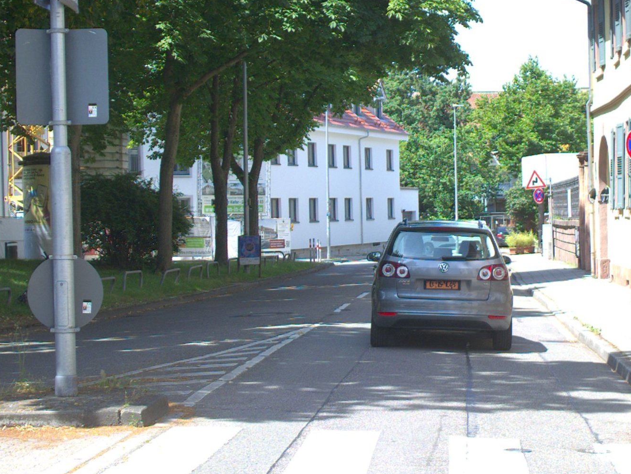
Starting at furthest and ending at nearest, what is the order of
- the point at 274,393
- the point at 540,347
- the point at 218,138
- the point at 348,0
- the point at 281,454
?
the point at 218,138
the point at 348,0
the point at 540,347
the point at 274,393
the point at 281,454

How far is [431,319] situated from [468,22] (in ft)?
82.0

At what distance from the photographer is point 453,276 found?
19.1 m

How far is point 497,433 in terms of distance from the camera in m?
12.6

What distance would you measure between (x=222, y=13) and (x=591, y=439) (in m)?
29.0

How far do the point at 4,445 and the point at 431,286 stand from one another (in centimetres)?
851

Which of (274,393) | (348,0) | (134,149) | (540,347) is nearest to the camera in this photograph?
(274,393)

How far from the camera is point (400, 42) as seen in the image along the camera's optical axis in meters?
43.2

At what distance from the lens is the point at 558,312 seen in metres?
30.3

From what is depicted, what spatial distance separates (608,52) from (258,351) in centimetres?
2486

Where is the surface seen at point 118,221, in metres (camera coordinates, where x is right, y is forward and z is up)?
(-5.54, 46.08, 0.45)

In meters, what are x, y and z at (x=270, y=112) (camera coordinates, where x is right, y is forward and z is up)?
(-1.58, 56.72, 4.29)

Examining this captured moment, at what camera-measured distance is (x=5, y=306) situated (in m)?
27.8

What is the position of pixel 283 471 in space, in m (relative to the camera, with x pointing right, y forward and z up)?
(-0.20, 10.23, -1.46)

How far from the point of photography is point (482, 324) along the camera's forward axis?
19.0 m

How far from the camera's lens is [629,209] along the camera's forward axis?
38.5 m

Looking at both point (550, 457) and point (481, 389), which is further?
point (481, 389)

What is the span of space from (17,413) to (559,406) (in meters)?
4.84

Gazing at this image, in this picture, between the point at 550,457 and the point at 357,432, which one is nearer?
the point at 550,457

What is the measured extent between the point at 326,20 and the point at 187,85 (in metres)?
5.30

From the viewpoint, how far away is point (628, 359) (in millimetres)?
18209

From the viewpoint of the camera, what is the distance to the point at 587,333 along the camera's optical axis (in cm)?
2375

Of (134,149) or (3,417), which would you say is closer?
(3,417)
